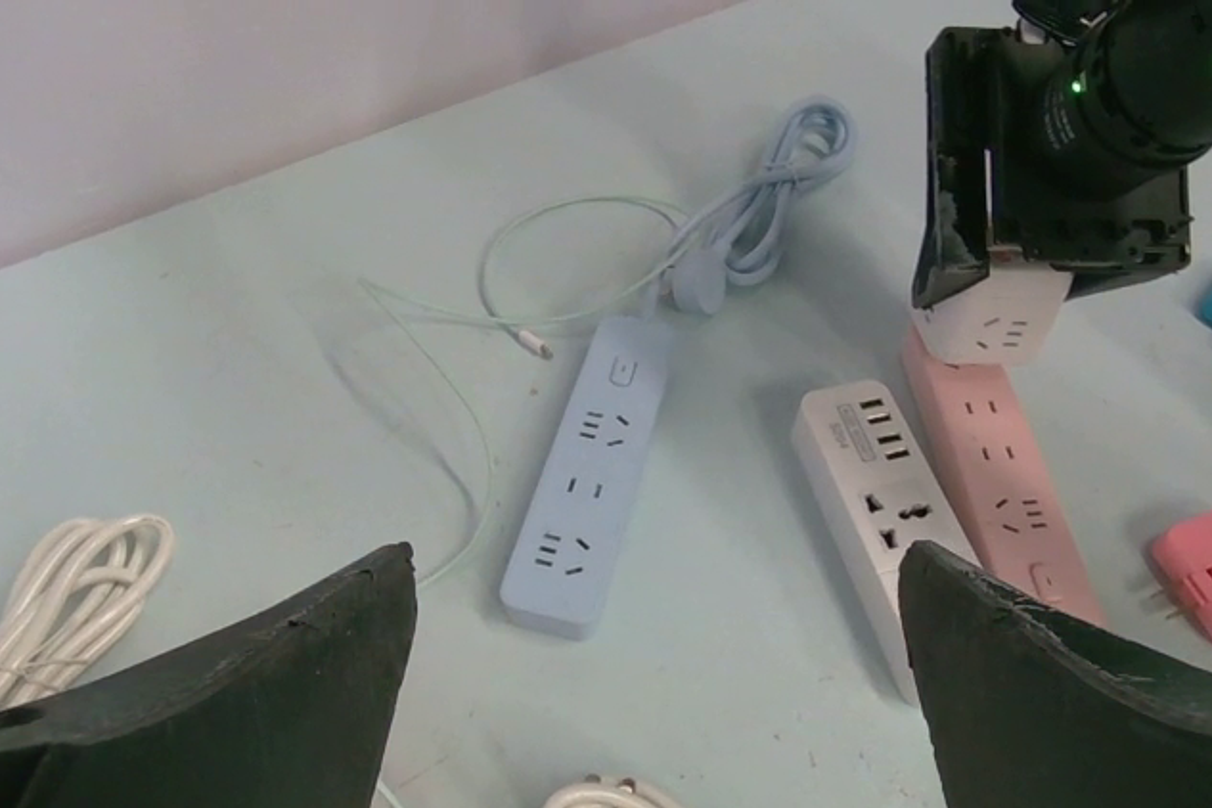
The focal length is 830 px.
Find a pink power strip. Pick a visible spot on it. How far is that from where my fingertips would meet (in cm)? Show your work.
Where the fingertips would meet: at (655, 566), depth ≈ 14.9 cm
Pink power strip: at (983, 441), depth ≈ 41.4 cm
Forward = object depth - fingertip depth = 41.4 - 14.9 = 26.5 cm
Right of the fingertips ≈ 16.2 cm
Down from the fingertips ≈ -2.9 cm
Straight-line distance = sqrt(forward^2 + right^2 + down^2) = sqrt(26.5^2 + 16.2^2 + (-2.9)^2) = 31.2 cm
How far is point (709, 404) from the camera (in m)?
0.452
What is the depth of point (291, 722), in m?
0.100
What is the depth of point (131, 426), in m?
0.424
